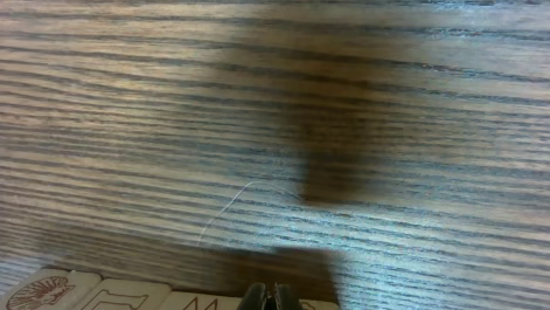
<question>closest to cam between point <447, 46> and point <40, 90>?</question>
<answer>point <447, 46></answer>
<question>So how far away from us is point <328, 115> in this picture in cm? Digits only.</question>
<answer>10.9</answer>
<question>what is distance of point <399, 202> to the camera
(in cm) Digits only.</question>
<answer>11.1</answer>
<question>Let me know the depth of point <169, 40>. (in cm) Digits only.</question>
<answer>11.3</answer>
